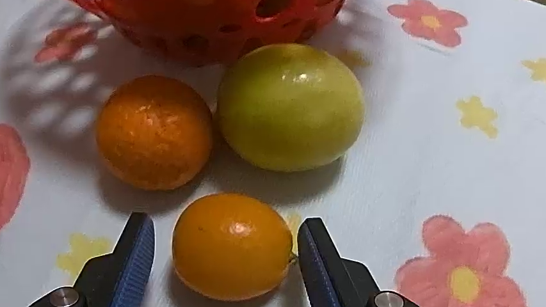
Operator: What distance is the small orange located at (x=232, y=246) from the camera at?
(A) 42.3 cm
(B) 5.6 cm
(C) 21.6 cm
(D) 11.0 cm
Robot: (D)
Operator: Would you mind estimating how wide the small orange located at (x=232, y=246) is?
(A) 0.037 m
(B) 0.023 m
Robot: (A)
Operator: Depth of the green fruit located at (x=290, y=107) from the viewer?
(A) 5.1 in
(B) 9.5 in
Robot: (A)
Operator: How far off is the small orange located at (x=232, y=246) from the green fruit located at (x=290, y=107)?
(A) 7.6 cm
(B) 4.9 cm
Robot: (B)
